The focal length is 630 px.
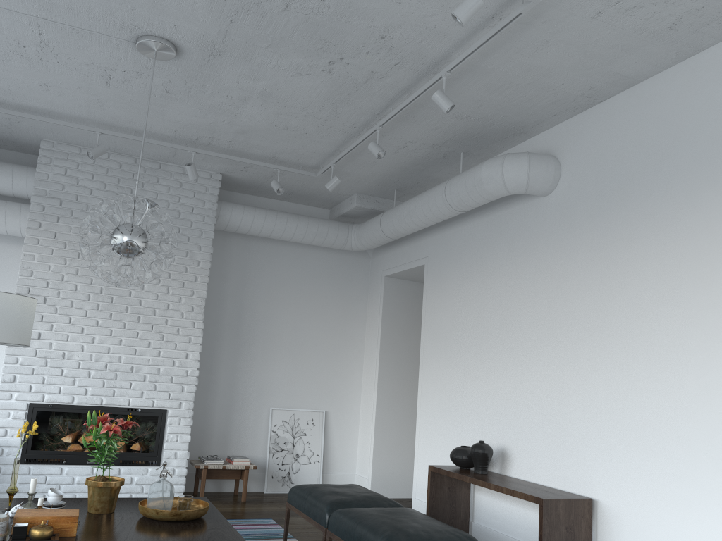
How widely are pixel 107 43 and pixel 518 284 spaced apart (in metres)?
3.36

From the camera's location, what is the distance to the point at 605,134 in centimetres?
422

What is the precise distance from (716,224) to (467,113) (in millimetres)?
1916

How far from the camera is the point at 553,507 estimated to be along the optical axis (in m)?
3.71

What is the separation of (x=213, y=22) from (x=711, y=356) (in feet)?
10.9

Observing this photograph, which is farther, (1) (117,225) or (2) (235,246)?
(2) (235,246)

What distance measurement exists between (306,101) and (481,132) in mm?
1400

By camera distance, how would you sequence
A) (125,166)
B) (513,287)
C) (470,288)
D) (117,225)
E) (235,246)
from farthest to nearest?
(235,246), (125,166), (470,288), (513,287), (117,225)

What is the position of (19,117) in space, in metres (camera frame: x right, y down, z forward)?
(-2.90, -1.30, 5.30)

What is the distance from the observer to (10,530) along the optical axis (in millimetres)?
2879

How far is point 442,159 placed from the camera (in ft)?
18.3

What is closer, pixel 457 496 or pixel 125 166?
pixel 457 496

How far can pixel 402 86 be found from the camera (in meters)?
4.27

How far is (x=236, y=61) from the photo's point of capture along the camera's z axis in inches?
161

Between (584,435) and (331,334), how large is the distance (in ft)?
12.2

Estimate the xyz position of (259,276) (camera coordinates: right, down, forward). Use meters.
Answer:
(-1.14, 0.07, 7.00)

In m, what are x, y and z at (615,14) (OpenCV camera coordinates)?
(1.35, -1.36, 3.31)

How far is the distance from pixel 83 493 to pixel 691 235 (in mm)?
5203

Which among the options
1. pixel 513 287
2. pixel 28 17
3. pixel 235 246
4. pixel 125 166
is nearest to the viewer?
pixel 28 17

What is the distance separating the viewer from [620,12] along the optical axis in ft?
10.8

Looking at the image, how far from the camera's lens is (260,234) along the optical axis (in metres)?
6.69

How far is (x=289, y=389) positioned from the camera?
696 centimetres

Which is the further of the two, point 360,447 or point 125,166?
point 360,447
